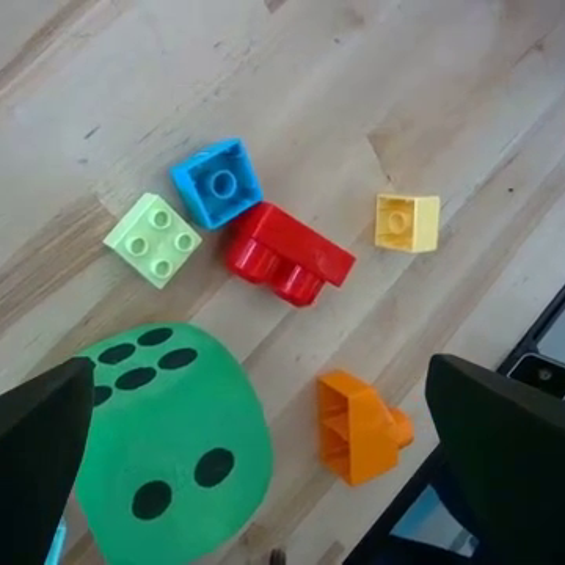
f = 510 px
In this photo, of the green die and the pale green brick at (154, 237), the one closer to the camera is the green die.
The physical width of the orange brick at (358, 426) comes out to 7 centimetres.
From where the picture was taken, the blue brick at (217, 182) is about 25 centimetres away.
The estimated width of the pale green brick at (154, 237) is 3 centimetres.
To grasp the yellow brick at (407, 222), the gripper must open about 4 centimetres.
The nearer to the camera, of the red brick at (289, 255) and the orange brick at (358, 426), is the red brick.
